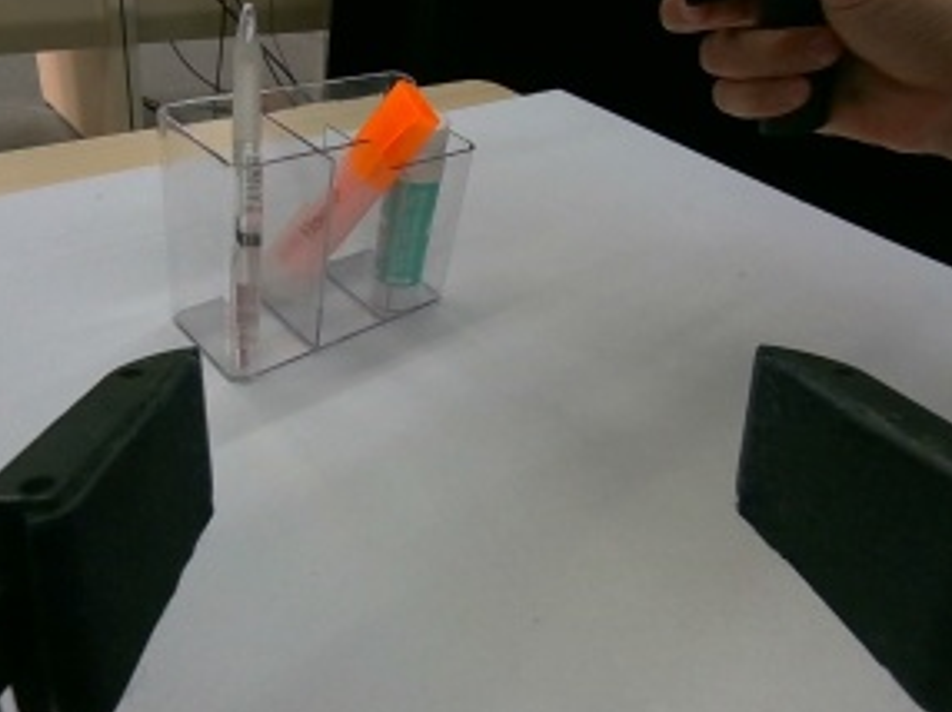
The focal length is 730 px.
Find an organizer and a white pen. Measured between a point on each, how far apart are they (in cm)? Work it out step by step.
Organizer: pixel (337, 287), depth ≈ 31.6 cm
White pen: pixel (244, 271), depth ≈ 27.7 cm
Difference across the image ≈ 3.1 cm
Depth difference = 31.6 − 27.7 = 3.9 cm
Total distance = √(difference across the image² + depth difference²) = √(3.1² + 3.9²) = 5.0 cm
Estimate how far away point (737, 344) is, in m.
0.394
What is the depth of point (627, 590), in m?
0.258
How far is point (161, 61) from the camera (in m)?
2.142
